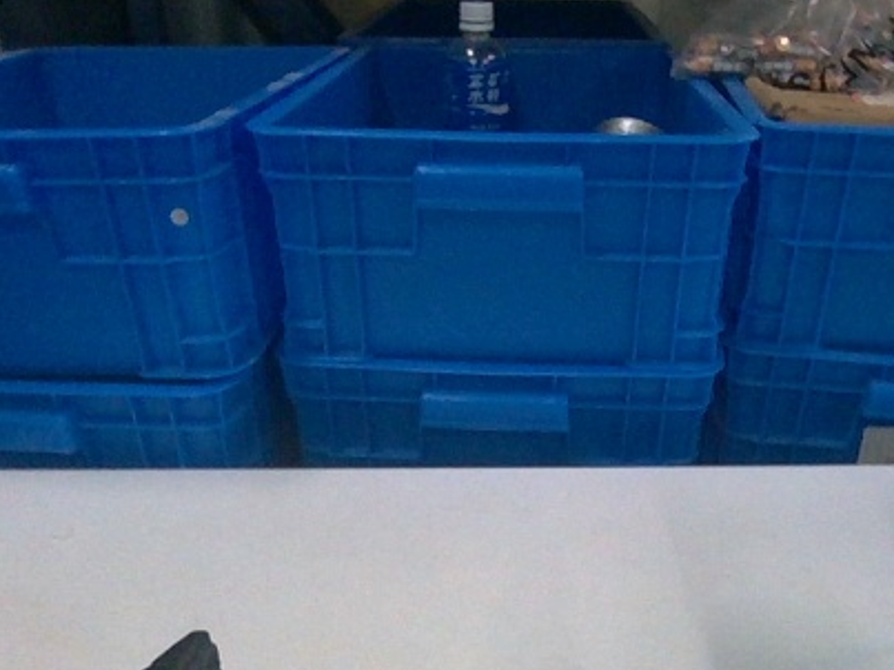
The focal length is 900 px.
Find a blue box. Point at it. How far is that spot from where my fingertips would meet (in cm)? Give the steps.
Where the fingertips would meet: pixel (595, 645), depth ≈ 10.0 cm
Blue box: pixel (537, 242), depth ≈ 57.5 cm
Ahead = object depth - fingertip depth = 57.5 - 10.0 = 47.5 cm
Right of the fingertips ≈ 0.4 cm
Down from the fingertips ≈ -15.1 cm
Straight-line distance = sqrt(ahead^2 + right^2 + down^2) = sqrt(47.5^2 + 0.4^2 + (-15.1)^2) = 49.8 cm
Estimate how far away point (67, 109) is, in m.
0.86
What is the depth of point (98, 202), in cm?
52.3
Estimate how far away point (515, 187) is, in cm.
54.1
